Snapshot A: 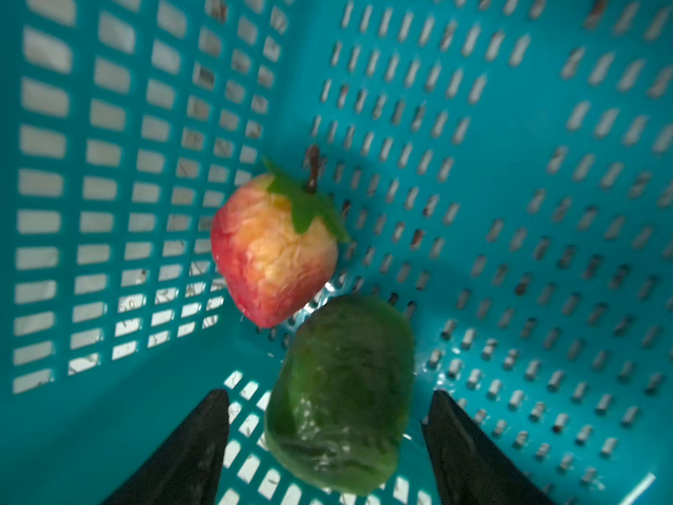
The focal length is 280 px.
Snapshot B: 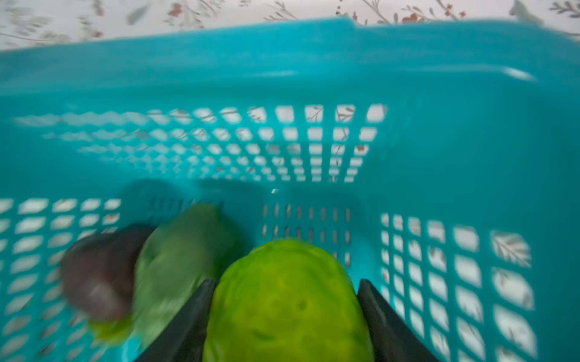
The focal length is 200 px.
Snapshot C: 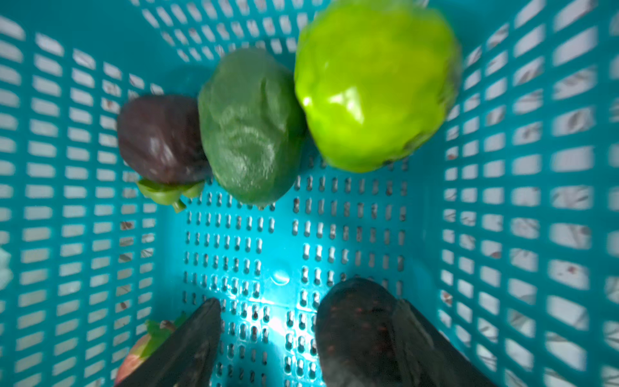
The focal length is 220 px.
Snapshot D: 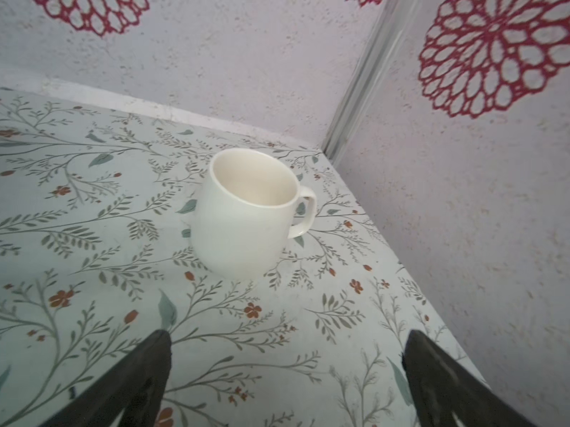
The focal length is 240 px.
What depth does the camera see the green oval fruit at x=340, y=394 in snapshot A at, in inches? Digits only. 3.7
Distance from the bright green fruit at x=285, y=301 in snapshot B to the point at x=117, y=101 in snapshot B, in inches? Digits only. 3.5
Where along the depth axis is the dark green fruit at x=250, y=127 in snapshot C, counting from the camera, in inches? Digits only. 4.0
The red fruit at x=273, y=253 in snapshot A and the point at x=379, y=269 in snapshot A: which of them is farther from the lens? point at x=379, y=269 in snapshot A
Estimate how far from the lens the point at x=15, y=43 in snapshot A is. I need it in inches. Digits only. 2.4
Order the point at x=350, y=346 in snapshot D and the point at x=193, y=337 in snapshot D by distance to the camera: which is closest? point at x=193, y=337 in snapshot D
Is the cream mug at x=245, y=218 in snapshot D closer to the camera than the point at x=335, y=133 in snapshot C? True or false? False
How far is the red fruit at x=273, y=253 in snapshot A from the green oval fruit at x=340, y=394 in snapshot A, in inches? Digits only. 1.9
